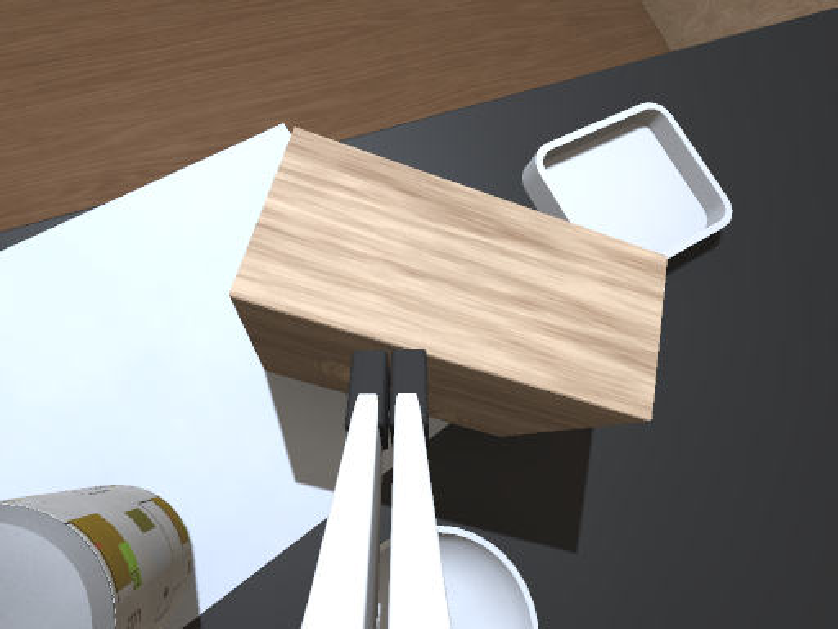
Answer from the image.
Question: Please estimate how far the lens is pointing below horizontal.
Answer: 70 deg

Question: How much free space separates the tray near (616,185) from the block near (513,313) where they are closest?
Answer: 6.1 cm

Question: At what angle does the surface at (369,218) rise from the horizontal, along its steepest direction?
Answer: 0 deg

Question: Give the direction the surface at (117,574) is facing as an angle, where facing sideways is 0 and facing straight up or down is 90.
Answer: 0 deg

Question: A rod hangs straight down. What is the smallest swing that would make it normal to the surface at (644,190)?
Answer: 0 deg

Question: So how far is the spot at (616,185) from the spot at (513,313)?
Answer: 23.0 cm

